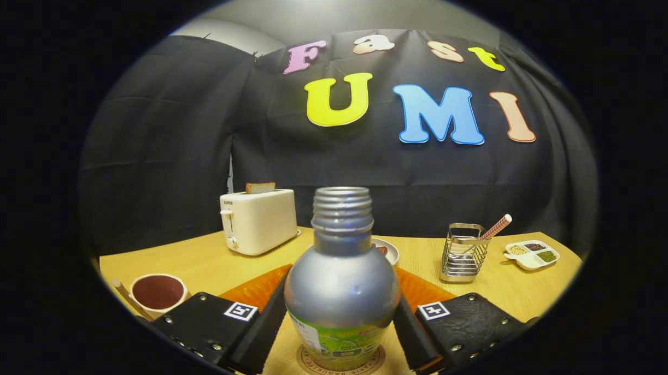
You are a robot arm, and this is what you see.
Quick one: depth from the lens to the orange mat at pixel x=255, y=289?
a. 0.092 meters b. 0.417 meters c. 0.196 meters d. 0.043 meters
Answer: a. 0.092 meters
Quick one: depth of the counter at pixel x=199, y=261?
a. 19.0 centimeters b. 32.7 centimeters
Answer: b. 32.7 centimeters
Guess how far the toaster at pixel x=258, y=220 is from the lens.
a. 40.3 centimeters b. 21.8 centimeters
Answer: a. 40.3 centimeters
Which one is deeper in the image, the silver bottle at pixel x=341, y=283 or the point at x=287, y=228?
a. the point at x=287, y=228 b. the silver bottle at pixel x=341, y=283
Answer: a. the point at x=287, y=228
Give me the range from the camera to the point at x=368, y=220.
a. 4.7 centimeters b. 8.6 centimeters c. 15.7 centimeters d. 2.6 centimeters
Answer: b. 8.6 centimeters
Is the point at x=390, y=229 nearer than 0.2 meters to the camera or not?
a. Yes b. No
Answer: b. No
